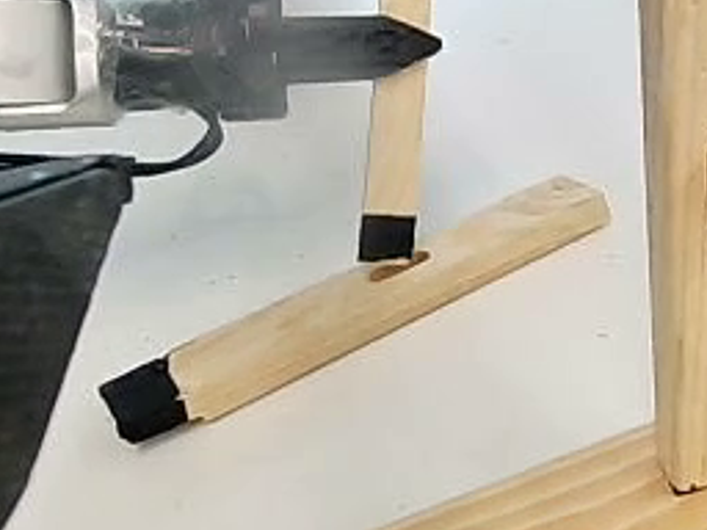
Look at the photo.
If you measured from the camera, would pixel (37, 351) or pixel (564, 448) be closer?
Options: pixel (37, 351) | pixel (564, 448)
pixel (37, 351)
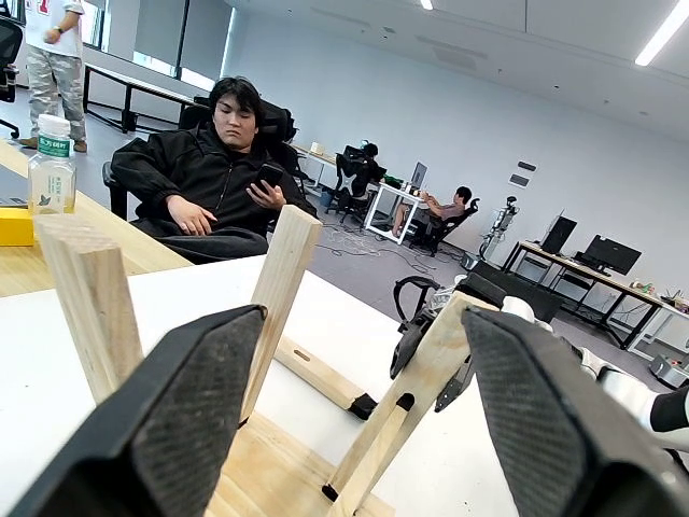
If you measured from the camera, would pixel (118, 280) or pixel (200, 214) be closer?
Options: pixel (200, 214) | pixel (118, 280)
pixel (118, 280)
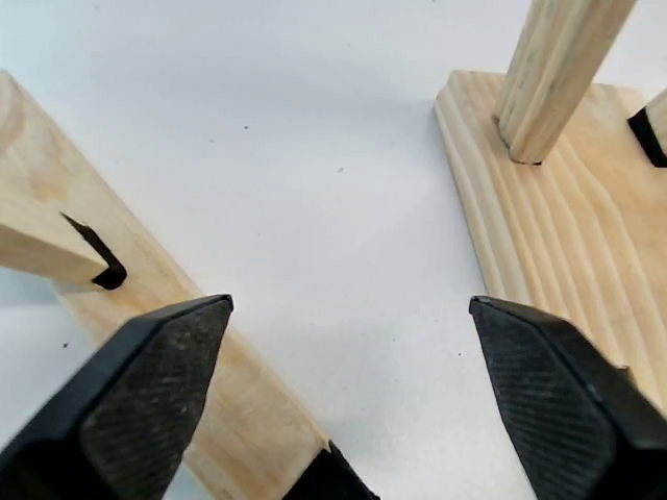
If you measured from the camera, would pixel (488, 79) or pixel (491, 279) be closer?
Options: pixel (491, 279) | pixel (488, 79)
pixel (491, 279)
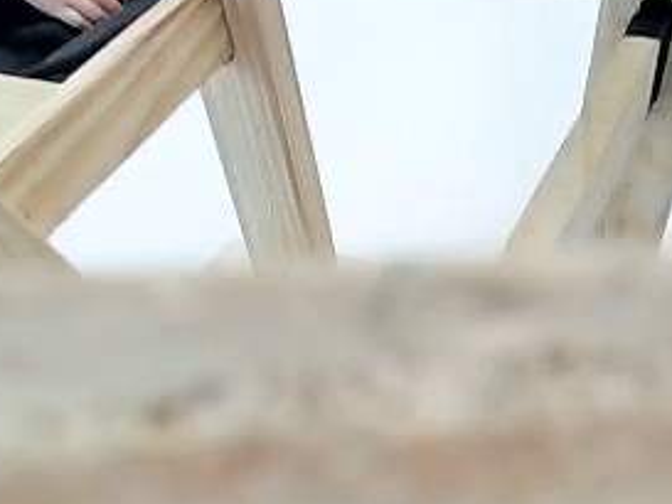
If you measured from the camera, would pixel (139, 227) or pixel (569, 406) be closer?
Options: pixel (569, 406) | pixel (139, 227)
pixel (569, 406)
